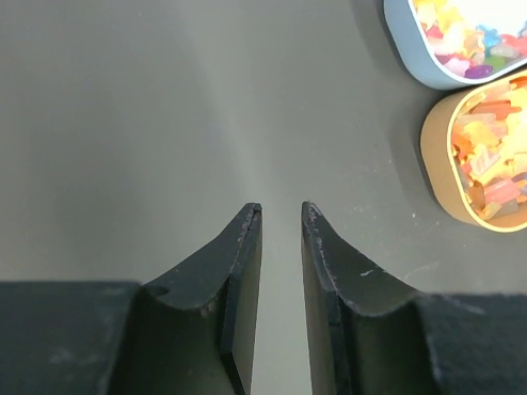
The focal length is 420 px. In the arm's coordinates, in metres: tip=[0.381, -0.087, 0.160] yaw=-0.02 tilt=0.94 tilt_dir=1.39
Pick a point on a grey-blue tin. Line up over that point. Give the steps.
Grey-blue tin: at (400, 20)
Spot straight below the gripper: (240, 198)
Error right in the picture ≈ 0.107 m
Error up in the picture ≈ 0.121 m
Picture right, in the arm's axes = (cos(yaw), sin(yaw)) = (cos(-0.02), sin(-0.02)) = (1.000, -0.020)
Picture up, in the arm's axes = (-sin(yaw), cos(yaw)) = (0.020, 1.000)
Move = error right × picture right + error up × picture up = 0.107 × (1.000, -0.020) + 0.121 × (0.020, 1.000) = (0.109, 0.119) m
Goal = tip + move = (0.381, -0.087) + (0.109, 0.119) = (0.490, 0.032) m
Length of the move = √(0.109² + 0.119²) = 0.161 m
Already lined up (within 0.02 m)? 0.161 ≥ 0.02, so no
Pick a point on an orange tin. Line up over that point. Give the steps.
Orange tin: at (443, 170)
Spot straight below the gripper: (240, 198)
Error right in the picture ≈ 0.137 m
Error up in the picture ≈ 0.019 m
Picture right, in the arm's axes = (cos(yaw), sin(yaw)) = (cos(-0.02), sin(-0.02)) = (1.000, -0.020)
Picture up, in the arm's axes = (-sin(yaw), cos(yaw)) = (0.020, 1.000)
Move = error right × picture right + error up × picture up = 0.137 × (1.000, -0.020) + 0.019 × (0.020, 1.000) = (0.137, 0.016) m
Goal = tip + move = (0.381, -0.087) + (0.137, 0.016) = (0.518, -0.071) m
Length of the move = √(0.137² + 0.016²) = 0.138 m
Already lined up (within 0.02 m)? 0.138 ≥ 0.02, so no
